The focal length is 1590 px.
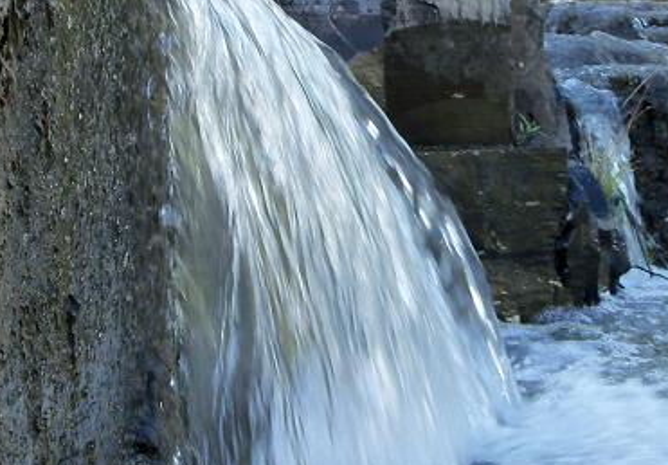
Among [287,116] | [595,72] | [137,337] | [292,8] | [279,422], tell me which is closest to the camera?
[137,337]

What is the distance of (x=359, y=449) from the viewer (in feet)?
9.43

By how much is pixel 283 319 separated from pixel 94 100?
0.83 m

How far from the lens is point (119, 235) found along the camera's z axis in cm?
211

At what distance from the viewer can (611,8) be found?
8758mm

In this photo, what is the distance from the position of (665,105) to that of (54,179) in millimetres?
4933

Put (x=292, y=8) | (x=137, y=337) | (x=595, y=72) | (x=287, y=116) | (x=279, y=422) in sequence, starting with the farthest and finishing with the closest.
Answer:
(x=595, y=72)
(x=292, y=8)
(x=287, y=116)
(x=279, y=422)
(x=137, y=337)

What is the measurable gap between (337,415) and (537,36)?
276cm

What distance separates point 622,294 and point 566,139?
0.59m

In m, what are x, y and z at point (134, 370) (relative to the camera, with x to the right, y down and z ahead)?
(-0.27, 0.18, 2.14)

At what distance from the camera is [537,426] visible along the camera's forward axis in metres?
3.65

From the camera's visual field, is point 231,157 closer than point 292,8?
Yes

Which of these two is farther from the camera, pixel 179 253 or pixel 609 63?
pixel 609 63

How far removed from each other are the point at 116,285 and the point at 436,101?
9.83ft

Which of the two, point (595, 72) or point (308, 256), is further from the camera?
point (595, 72)

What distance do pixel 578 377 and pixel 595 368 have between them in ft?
0.40

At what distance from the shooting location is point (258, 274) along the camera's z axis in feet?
8.88

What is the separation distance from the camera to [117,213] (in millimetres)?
2106

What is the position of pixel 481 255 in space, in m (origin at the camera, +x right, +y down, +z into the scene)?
(0.46, 0.07, 4.96)

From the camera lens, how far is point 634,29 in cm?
842

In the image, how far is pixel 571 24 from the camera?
8461mm

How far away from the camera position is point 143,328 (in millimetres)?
2179

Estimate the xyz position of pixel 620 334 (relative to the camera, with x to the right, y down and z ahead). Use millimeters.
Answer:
(849, 301, 4712)
